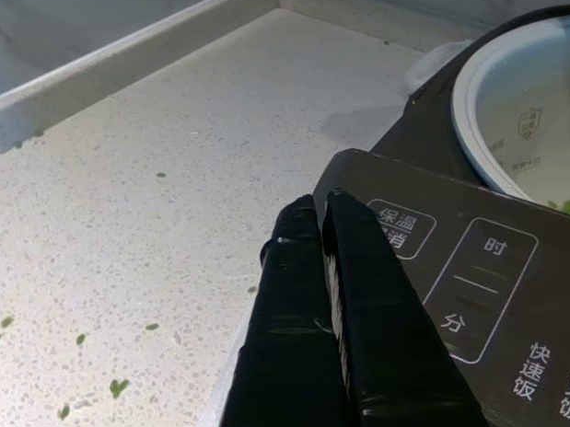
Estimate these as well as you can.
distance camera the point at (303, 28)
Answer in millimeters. 744
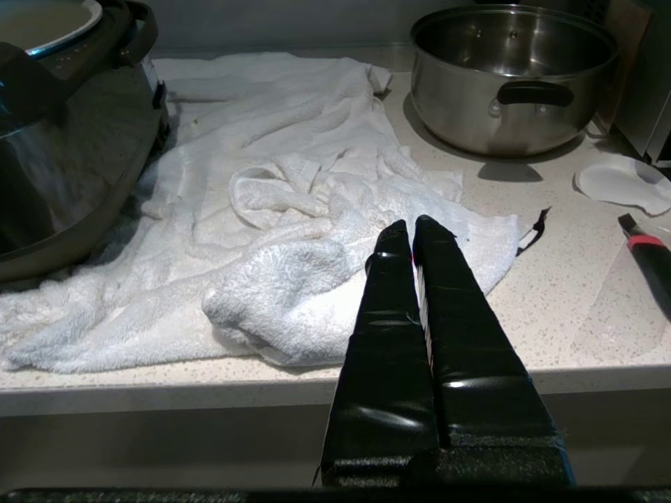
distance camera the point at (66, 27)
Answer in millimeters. 520
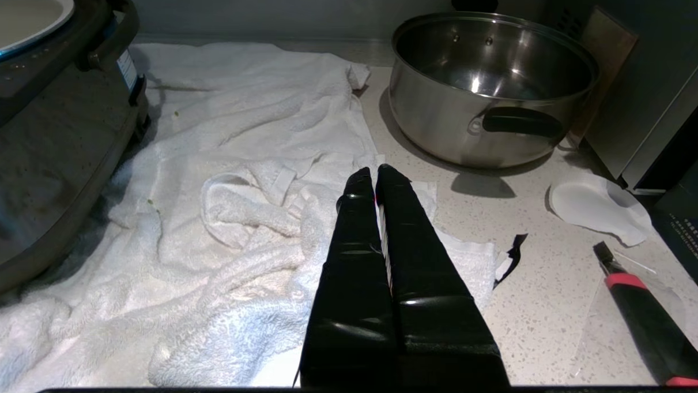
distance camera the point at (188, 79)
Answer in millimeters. 587
